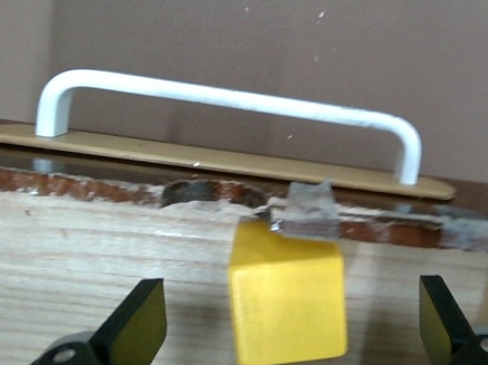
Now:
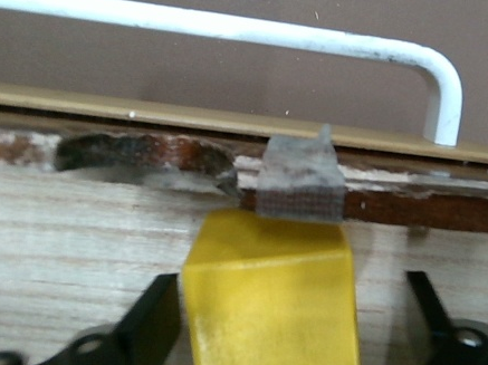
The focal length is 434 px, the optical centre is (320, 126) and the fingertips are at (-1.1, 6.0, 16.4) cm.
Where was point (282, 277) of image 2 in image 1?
[294, 274]
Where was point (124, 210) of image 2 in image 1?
[174, 222]
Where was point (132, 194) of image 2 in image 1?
[181, 211]
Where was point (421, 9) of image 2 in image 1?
[402, 54]
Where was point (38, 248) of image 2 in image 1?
[110, 249]
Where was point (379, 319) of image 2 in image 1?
[360, 305]
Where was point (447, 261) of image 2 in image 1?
[411, 263]
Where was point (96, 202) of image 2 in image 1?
[154, 216]
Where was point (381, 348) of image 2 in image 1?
[361, 326]
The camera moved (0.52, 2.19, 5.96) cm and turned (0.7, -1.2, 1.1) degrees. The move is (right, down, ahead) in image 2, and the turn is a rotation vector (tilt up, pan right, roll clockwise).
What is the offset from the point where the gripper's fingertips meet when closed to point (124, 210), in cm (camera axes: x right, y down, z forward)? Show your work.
Same point in image 1: (174, 222)
Lens distortion: small
Corrected for the turn = (174, 222) rotated by (-0.7, 1.2, -1.1) degrees = (186, 230)
Shift in x = 186 - 124 = 62 px
Pixels from centre = 186 - 320 = -134 px
Depth = (focal length * move right - pixels from centre * move ahead) / shift = (434 * 0.52 - (-134) * 5.96) / 62 = (225.68 - (-798.64)) / 62 = 1024.32 / 62 = 16.5 cm
Right of the camera = (x - centre x) * depth / focal length = (124 - 320) * 16.5 / 434 = -7.5 cm
Down from the camera = (y - centre y) * depth / focal length = (210 - 126) * 16.5 / 434 = 3.2 cm
From the fingertips = (right, down, depth) - fingertips = (-7.5, 3.2, 16.5) - (-1.1, 6.0, 16.4) = (-6.4, -2.8, 0.1) cm
Is that point where the fingertips would close? no
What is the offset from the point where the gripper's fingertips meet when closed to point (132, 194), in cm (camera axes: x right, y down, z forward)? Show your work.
Same point in image 1: (181, 211)
Lens distortion: small
Corrected for the turn = (181, 211) rotated by (-0.7, 1.2, -1.1) degrees = (192, 219)
Shift in x = 192 - 132 = 60 px
Pixels from centre = 192 - 320 = -128 px
Depth = (focal length * move right - pixels from centre * move ahead) / shift = (434 * 0.52 - (-128) * 5.96) / 60 = (225.68 - (-762.88)) / 60 = 988.56 / 60 = 16.5 cm
Right of the camera = (x - centre x) * depth / focal length = (132 - 320) * 16.5 / 434 = -7.1 cm
Down from the camera = (y - centre y) * depth / focal length = (194 - 126) * 16.5 / 434 = 2.6 cm
From the fingertips = (right, down, depth) - fingertips = (-7.1, 2.6, 16.5) - (-1.1, 6.0, 16.4) = (-6.0, -3.4, 0.1) cm
Is that point where the fingertips would close? no
